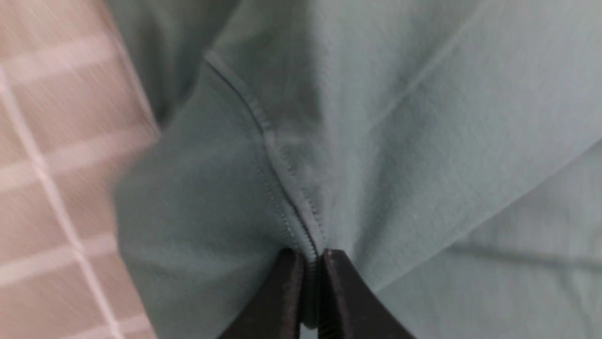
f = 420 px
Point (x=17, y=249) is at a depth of 17.4 cm.
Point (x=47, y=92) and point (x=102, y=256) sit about 6.9 cm from each other.
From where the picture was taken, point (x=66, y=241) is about 17.5 cm away.
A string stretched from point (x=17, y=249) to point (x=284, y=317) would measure 14.6 cm.
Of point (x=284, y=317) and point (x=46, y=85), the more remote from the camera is point (x=46, y=85).
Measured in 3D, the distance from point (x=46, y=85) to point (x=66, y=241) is 6.3 cm.
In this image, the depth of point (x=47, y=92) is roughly 16.6 cm.
